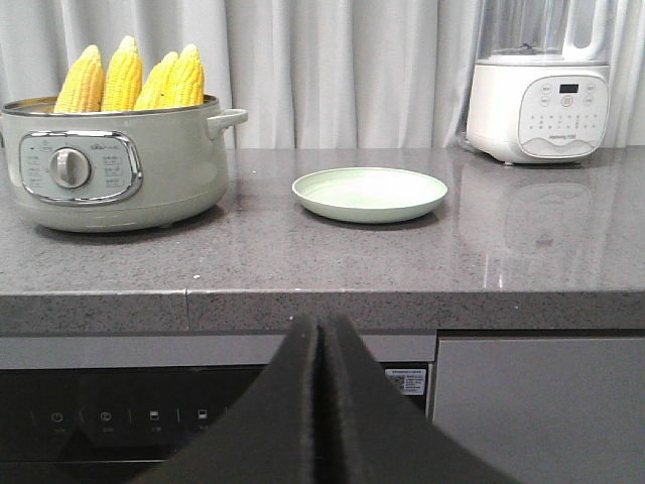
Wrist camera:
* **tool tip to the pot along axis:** 397mm.
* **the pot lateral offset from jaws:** Left: 196mm.
